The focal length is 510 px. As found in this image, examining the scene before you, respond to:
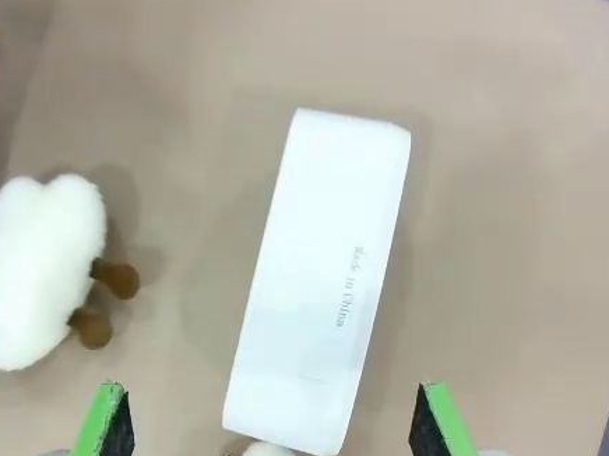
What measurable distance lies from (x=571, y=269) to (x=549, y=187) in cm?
4.8

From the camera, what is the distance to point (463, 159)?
0.878 feet

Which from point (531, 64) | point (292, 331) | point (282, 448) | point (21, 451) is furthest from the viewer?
point (531, 64)

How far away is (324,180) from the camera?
0.201 meters

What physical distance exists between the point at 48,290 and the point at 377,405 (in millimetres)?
176

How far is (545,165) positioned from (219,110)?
7.32 inches

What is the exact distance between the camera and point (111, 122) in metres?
0.271

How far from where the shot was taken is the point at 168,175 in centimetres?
26.6

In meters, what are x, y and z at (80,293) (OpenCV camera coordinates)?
(-0.110, 0.031, 0.230)

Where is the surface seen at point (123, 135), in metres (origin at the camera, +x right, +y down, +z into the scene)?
(-0.101, -0.053, 0.269)

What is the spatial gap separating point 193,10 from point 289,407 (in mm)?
229

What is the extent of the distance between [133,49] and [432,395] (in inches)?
9.92

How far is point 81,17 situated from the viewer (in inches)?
11.07

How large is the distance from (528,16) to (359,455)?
11.01 inches

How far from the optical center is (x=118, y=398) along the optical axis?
0.118 m

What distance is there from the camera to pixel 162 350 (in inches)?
9.99

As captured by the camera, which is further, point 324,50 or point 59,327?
point 324,50

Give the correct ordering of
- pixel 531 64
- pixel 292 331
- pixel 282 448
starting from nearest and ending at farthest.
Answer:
pixel 292 331, pixel 282 448, pixel 531 64

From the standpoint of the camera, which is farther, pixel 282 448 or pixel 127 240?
pixel 127 240

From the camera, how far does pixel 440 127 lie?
270mm

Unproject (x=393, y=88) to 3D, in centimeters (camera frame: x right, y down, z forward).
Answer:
(5.0, -7.8, 27.3)

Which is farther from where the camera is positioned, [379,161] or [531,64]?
[531,64]

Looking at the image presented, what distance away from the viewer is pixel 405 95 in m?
0.272
